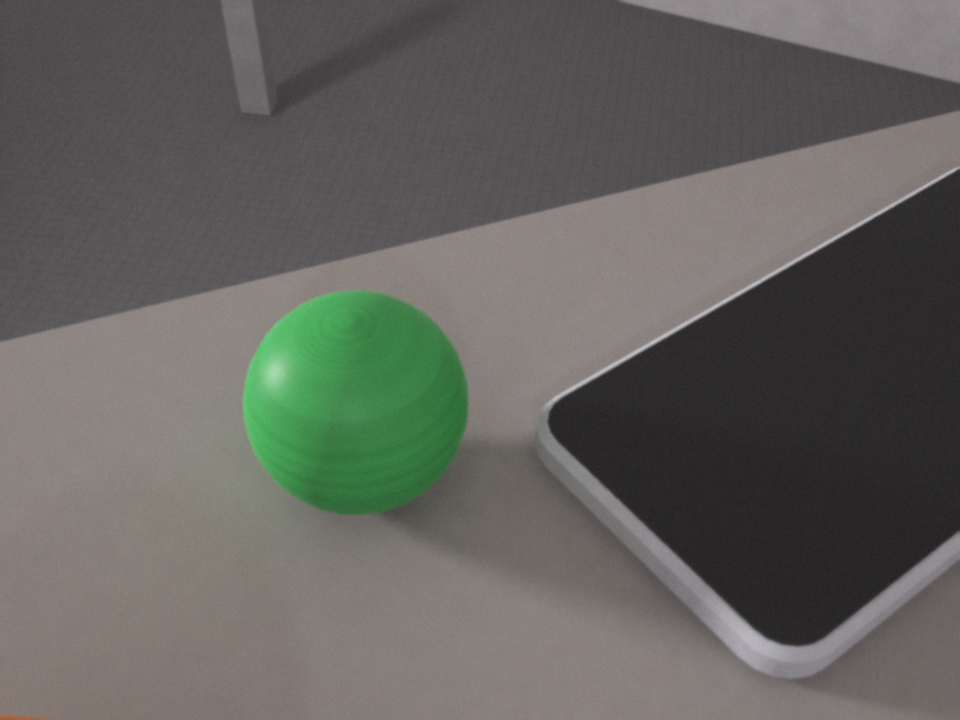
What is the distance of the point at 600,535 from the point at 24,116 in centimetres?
224.3

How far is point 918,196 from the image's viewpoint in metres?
0.259

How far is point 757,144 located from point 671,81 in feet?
0.857

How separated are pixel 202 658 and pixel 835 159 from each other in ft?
0.645

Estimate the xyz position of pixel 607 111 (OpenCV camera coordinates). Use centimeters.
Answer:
(25.0, -48.8, 218.5)

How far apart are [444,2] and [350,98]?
43.1 centimetres

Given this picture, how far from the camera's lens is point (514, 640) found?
0.615ft

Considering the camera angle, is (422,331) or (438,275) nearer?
(422,331)

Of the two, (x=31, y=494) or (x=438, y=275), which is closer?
(x=31, y=494)

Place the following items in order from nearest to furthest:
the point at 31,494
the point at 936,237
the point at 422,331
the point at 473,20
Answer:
1. the point at 422,331
2. the point at 31,494
3. the point at 936,237
4. the point at 473,20

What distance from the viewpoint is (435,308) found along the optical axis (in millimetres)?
246

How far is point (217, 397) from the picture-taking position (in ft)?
0.745

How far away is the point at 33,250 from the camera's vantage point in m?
1.896

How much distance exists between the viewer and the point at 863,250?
0.246m

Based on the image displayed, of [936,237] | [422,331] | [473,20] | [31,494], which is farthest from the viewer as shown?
[473,20]

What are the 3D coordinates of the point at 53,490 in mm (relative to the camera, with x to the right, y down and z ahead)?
(-81, 25, 211)

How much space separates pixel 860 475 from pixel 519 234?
0.100 meters

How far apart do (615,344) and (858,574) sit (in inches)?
2.87

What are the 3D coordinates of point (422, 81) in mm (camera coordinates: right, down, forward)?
(-117, -567, 2267)

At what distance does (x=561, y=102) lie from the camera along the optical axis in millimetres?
2209

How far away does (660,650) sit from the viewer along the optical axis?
186 mm

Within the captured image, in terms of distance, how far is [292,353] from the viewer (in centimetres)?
18.3
